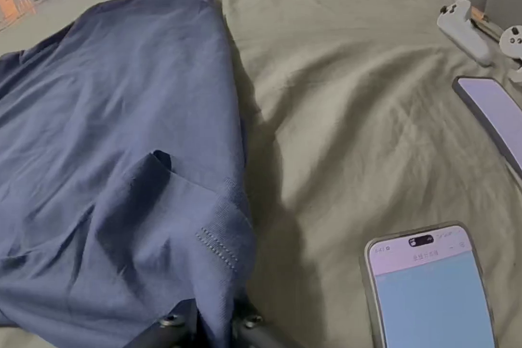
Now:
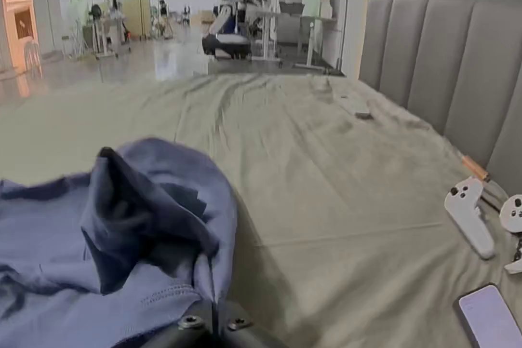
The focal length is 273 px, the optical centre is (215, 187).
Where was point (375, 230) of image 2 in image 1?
[361, 27]
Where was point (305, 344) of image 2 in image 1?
[293, 90]
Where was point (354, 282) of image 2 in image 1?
[340, 53]
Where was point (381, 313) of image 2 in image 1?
[371, 73]
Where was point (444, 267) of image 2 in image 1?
[437, 57]
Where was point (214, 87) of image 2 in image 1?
out of view
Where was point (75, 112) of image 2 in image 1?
[74, 9]
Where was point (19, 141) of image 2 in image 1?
[25, 43]
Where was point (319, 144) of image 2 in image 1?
out of view
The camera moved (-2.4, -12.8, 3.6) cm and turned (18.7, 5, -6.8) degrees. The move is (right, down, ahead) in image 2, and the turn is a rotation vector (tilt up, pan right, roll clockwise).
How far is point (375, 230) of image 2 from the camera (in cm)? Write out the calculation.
Match in image 1: (361, 27)
Lens distortion: too large to triangulate
Estimated depth ≈ 28.9 cm
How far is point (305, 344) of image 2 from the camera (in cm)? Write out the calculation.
Match in image 1: (293, 90)
Lens distortion: too large to triangulate
Estimated depth ≈ 19.1 cm
